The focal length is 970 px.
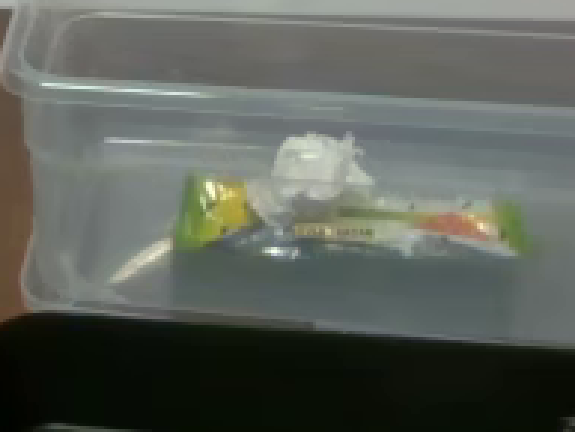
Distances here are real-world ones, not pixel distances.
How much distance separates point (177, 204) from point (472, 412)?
0.383 feet

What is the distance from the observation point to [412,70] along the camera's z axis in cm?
43.3

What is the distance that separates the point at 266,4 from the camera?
0.409 metres

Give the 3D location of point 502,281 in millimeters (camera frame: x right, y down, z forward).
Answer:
(74, 23, 379)

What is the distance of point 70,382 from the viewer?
0.310 m

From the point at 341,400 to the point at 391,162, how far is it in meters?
0.083

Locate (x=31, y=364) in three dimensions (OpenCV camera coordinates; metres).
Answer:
(-0.081, 0.048, 0.303)

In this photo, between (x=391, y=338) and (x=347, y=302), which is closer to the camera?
(x=391, y=338)

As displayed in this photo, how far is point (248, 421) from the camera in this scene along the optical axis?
0.322 meters

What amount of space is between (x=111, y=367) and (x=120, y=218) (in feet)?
0.218

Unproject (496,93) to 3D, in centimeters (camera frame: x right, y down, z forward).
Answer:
(8.5, -5.3, 44.3)

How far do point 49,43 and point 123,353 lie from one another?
0.118m

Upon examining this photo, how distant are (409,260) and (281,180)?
58 millimetres

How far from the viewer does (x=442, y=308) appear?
37.6 centimetres

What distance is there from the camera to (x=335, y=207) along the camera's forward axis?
354 millimetres

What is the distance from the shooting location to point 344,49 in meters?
0.424

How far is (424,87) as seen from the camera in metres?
0.438

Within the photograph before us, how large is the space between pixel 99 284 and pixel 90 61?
0.100m

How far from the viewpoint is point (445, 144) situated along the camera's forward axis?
1.134 ft
